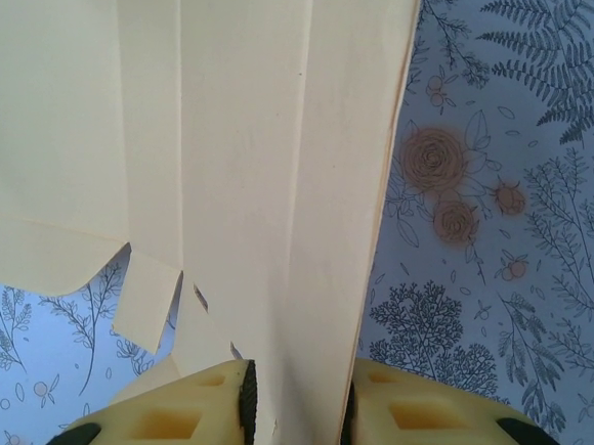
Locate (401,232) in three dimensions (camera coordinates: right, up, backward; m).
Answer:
(0.066, -0.006, -0.252)

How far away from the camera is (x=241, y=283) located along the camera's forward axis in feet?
0.42

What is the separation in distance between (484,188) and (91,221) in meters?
0.24

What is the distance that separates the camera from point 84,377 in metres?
0.24

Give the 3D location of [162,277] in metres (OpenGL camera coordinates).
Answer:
(-0.069, -0.028, -0.204)

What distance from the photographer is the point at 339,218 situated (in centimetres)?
7.2

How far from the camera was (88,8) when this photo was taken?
0.18 m

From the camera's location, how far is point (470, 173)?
0.836 ft

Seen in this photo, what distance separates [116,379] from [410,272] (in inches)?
7.61

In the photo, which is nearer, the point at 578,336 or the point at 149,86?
the point at 149,86

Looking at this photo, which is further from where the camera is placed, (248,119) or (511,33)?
(511,33)

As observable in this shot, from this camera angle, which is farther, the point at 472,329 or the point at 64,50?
the point at 472,329

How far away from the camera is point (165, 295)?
20.4cm

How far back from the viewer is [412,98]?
9.92 inches

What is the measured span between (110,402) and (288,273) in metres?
0.21

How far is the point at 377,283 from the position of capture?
0.25m

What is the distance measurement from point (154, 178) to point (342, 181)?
15.0 centimetres

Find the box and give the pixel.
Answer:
[217,134]
